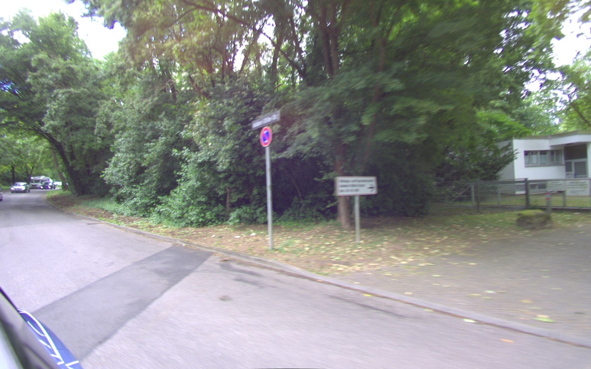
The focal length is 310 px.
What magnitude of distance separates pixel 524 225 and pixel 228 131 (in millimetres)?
9363

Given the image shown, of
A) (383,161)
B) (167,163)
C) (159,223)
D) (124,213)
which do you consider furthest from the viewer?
(124,213)

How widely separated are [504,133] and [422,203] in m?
6.42

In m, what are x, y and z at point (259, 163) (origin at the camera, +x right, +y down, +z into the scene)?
(-0.95, -0.59, 9.15)

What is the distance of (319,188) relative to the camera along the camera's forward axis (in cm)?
1124

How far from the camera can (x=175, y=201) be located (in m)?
11.3

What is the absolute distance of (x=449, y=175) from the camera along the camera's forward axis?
1932 cm

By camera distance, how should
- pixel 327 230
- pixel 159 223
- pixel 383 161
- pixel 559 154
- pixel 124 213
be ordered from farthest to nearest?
pixel 559 154, pixel 124 213, pixel 159 223, pixel 383 161, pixel 327 230

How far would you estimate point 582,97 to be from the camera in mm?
21930

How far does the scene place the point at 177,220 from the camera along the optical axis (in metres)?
12.2

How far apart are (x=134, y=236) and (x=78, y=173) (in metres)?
22.6

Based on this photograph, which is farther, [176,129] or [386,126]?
[176,129]

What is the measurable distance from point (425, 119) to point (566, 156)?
82.8 feet

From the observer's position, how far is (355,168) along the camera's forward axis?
8617mm

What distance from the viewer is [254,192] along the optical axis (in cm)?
1067

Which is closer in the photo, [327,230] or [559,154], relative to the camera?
[327,230]

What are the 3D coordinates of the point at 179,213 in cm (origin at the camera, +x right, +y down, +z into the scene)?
(-386, 102, 1062)

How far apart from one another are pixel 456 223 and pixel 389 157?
2.92 m

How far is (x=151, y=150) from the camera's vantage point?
13.6 metres

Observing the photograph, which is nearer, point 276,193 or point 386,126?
point 386,126

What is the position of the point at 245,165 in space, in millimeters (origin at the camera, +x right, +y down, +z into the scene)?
(-1417, -551, 9616)

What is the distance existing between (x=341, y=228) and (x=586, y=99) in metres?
25.4

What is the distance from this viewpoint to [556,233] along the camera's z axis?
8.09m
